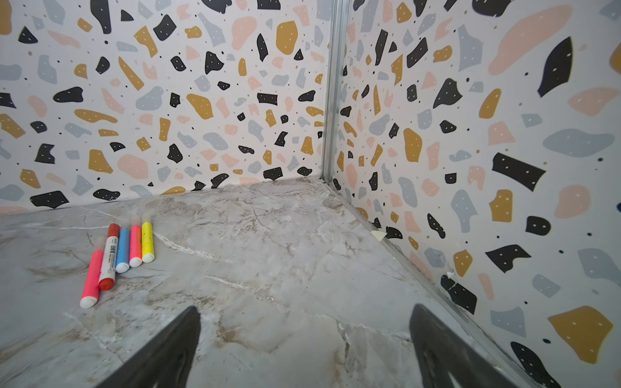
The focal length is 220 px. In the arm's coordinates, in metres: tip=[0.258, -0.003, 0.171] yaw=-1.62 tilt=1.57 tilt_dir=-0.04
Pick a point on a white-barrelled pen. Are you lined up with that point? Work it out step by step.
White-barrelled pen: pixel (109, 259)
Where the gripper would land if lowered straight down: below the image
Gap right in the image ≈ -0.285 m
Gap up in the image ≈ 0.186 m
Image right, in the arm's axes = (cos(yaw), sin(yaw)) = (cos(-1.62), sin(-1.62)) = (-0.049, -0.999)
Image up, in the arm's axes = (-sin(yaw), cos(yaw)) = (0.999, -0.049)
Move = gap right * image right + gap up * image up = -0.285 * (-0.049, -0.999) + 0.186 * (0.999, -0.049) = (0.200, 0.276) m
Target = tip + move = (0.258, -0.003) + (0.200, 0.276) = (0.458, 0.273) m
Distance to move = sqrt(0.200^2 + 0.276^2) = 0.341 m
Lined up (within 0.02 m)? 0.341 >= 0.02, so no
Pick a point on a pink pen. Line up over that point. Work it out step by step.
Pink pen: pixel (91, 275)
Where the gripper would land if lowered straight down: below the image
Gap right in the image ≈ -0.287 m
Gap up in the image ≈ 0.158 m
Image right, in the arm's axes = (cos(yaw), sin(yaw)) = (cos(-1.62), sin(-1.62)) = (-0.049, -0.999)
Image up, in the arm's axes = (-sin(yaw), cos(yaw)) = (0.999, -0.049)
Move = gap right * image right + gap up * image up = -0.287 * (-0.049, -0.999) + 0.158 * (0.999, -0.049) = (0.172, 0.279) m
Target = tip + move = (0.258, -0.003) + (0.172, 0.279) = (0.430, 0.276) m
Distance to move = sqrt(0.172^2 + 0.279^2) = 0.328 m
Lined up before the move (within 0.02 m)? 0.328 >= 0.02, so no
